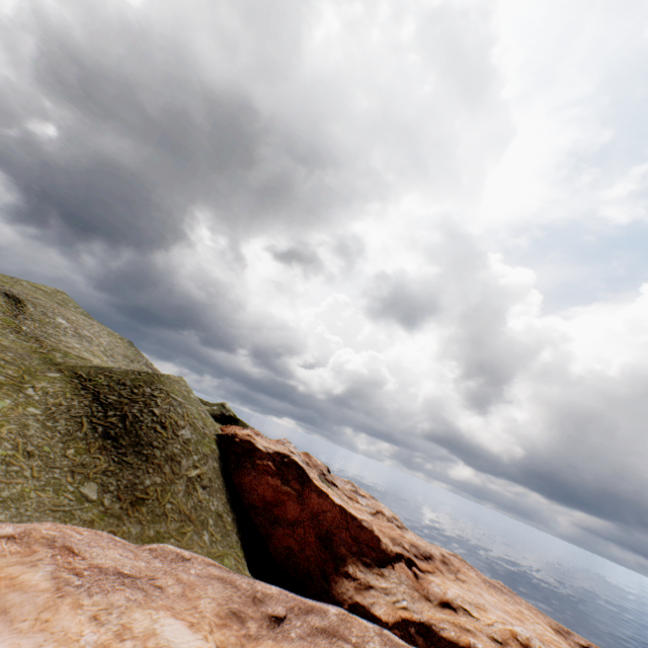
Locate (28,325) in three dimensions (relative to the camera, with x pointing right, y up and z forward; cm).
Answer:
(-4145, -21, 4550)

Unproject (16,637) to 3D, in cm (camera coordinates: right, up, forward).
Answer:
(-1171, -1194, 1234)

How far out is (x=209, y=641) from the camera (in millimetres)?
16141

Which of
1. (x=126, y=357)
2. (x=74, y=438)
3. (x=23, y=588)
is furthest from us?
(x=126, y=357)

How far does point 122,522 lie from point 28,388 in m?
16.1

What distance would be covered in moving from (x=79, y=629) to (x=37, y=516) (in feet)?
29.8

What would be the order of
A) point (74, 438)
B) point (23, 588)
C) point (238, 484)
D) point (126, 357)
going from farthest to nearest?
point (126, 357) > point (238, 484) > point (74, 438) > point (23, 588)

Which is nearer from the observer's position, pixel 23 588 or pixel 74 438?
pixel 23 588

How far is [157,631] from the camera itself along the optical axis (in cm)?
1486

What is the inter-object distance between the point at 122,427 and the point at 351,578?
1047 inches

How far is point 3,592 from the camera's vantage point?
13.7m

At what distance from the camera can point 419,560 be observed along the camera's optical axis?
133 ft

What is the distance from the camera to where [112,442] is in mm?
27781

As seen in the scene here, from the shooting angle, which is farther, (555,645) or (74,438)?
(555,645)

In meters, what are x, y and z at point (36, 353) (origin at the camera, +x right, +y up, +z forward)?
(-33.53, -3.49, 37.84)

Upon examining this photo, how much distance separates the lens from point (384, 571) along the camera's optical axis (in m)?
36.0

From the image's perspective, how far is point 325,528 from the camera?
3509cm

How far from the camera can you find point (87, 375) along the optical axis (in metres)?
34.8

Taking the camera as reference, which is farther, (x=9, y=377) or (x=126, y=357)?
(x=126, y=357)

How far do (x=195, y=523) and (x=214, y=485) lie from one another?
5.26 m

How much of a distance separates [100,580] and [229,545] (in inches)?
548

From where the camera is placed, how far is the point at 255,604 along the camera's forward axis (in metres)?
20.4

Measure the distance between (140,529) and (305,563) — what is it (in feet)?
54.7
